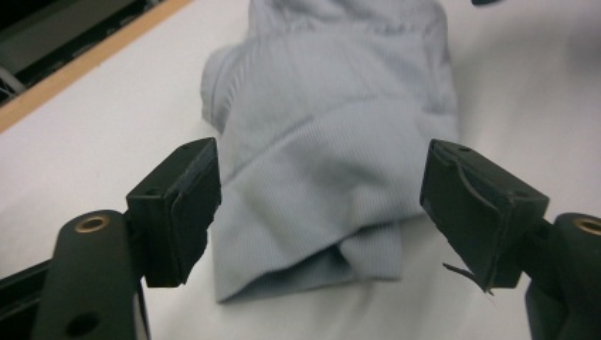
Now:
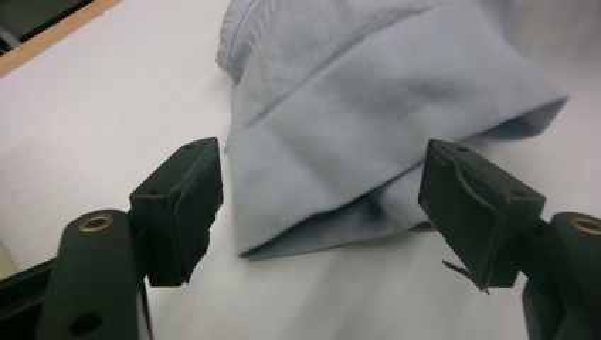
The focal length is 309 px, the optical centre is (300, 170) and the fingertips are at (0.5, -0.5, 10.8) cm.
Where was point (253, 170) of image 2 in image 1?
[227, 228]
